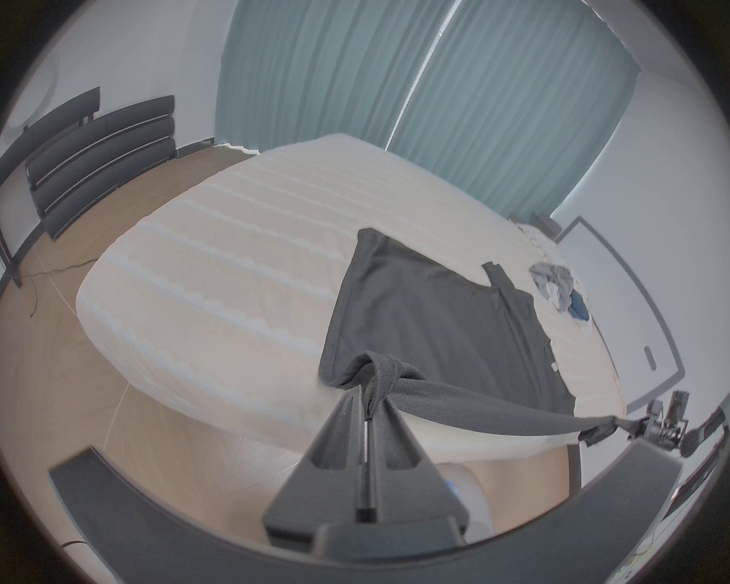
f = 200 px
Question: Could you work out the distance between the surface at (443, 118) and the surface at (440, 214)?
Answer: 1148 mm.

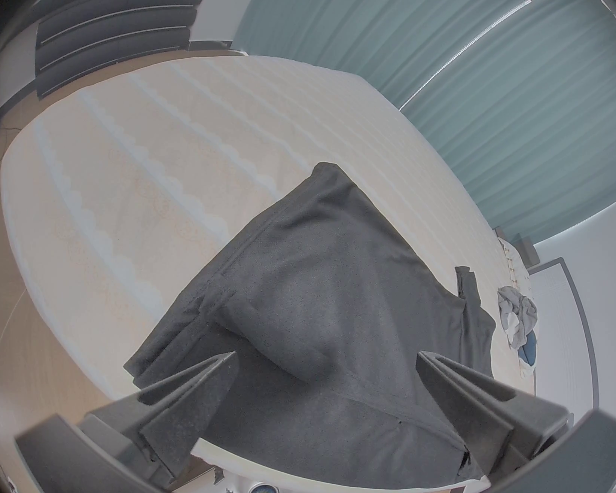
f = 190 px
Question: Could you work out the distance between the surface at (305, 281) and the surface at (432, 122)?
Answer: 1562 mm.

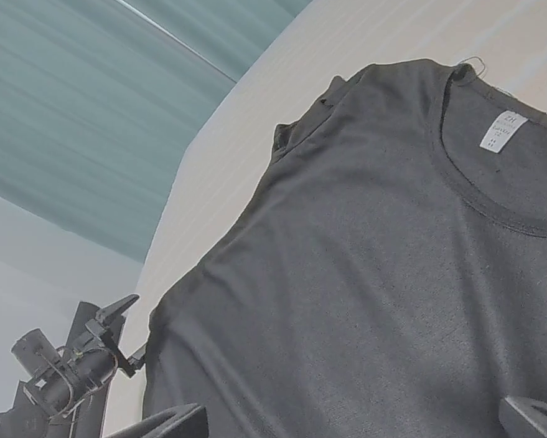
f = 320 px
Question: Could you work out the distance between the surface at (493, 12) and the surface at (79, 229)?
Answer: 2691 mm.

